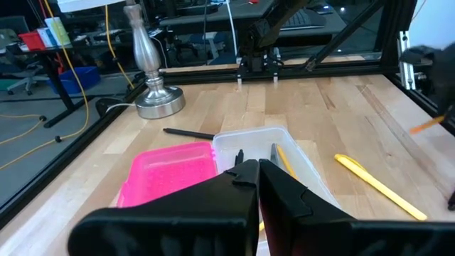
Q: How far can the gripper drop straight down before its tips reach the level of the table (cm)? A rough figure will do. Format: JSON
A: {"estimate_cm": 20}
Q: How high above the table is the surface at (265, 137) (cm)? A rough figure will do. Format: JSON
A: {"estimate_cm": 2}
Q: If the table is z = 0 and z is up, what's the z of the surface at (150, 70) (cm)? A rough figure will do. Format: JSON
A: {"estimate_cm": 11}
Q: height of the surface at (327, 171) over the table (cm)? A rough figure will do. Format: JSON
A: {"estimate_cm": 0}
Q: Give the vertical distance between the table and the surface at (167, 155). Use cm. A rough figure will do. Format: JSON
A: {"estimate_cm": 2}
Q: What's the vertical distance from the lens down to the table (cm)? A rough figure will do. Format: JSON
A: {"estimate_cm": 27}
